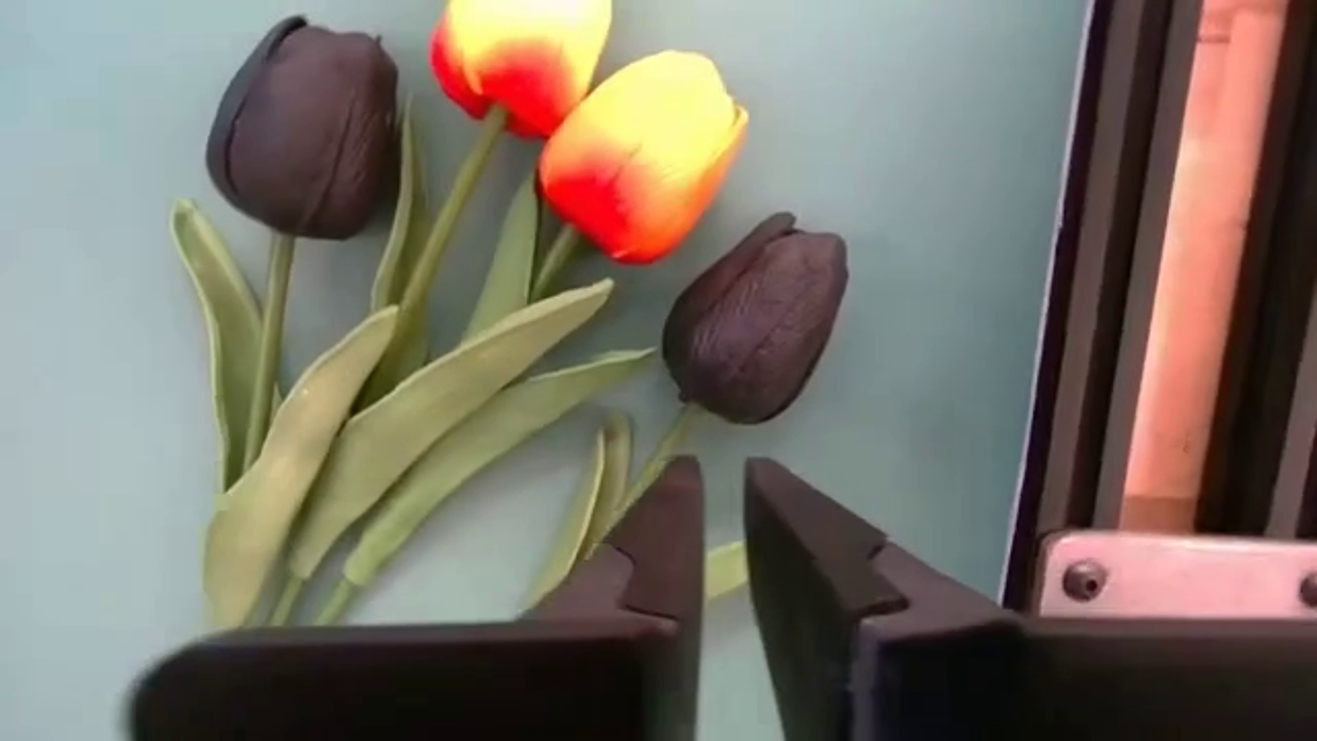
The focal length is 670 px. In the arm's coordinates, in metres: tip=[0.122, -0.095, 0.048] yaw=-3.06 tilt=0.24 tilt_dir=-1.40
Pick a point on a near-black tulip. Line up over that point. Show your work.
Near-black tulip: pixel (752, 320)
Spot straight below the gripper: (722, 427)
Offset right in the picture ≈ 0.006 m
Offset up in the picture ≈ 0.026 m
Picture right, in the arm's axes = (cos(yaw), sin(yaw)) = (cos(-3.06), sin(-3.06)) = (-0.997, -0.082)
Picture up, in the arm's axes = (-sin(yaw), cos(yaw)) = (0.082, -0.997)
Move = offset right × picture right + offset up × picture up = 0.006 × (-0.997, -0.082) + 0.026 × (0.082, -0.997) = (-0.004, -0.026) m
Goal = tip + move = (0.122, -0.095) + (-0.004, -0.026) = (0.118, -0.121) m
Distance to move = √((-0.004)² + (-0.026)²) = 0.026 m
Lined up to begin with (within 0.02 m)? 0.026 ≥ 0.02, so no
